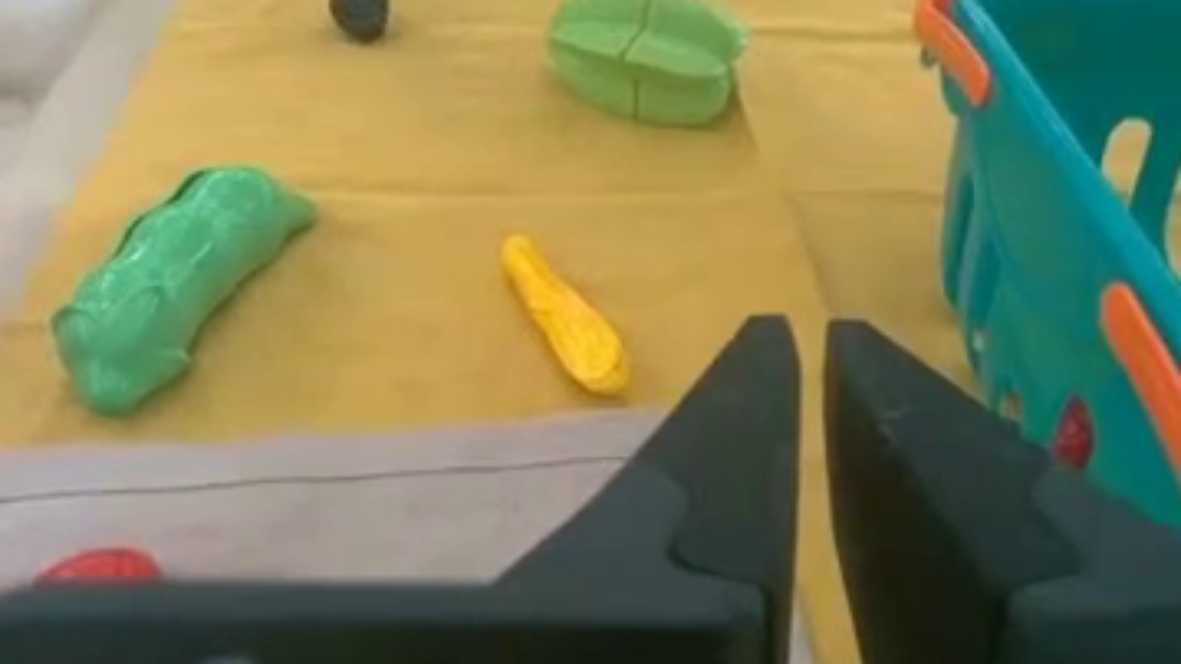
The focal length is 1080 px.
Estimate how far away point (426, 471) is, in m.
0.253
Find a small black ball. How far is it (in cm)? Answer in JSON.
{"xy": [360, 4], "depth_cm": 41.2}
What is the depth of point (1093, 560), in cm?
6.2
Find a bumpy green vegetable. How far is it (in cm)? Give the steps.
Pixel: (215, 235)
Endpoints: (76, 391), (265, 173)
Size in pixels = √((265 − 76)² + (391 − 173)²) = 289 px
Real size ≈ 7.8 cm
Depth = focal length × real size / size in pixels = 1080 × 7.8 / 289 = 29.1 cm
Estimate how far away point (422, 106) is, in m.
0.381
